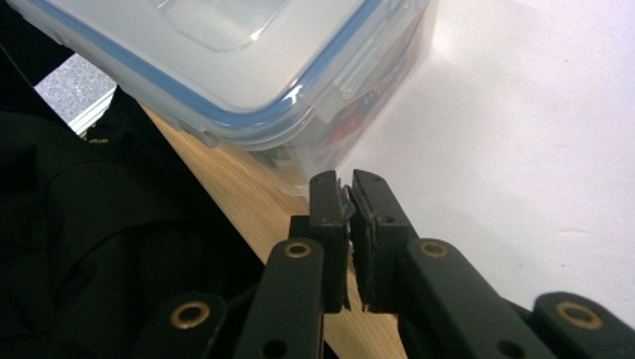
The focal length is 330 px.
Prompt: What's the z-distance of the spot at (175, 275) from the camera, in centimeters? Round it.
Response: 18 cm

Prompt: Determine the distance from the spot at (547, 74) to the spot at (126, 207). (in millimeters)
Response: 224 mm

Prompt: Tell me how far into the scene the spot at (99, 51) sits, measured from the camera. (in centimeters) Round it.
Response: 12 cm

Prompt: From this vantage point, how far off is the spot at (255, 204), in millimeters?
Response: 174 mm

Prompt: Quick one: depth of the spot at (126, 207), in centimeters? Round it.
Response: 18 cm

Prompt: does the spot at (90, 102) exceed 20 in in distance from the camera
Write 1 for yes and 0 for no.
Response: 1

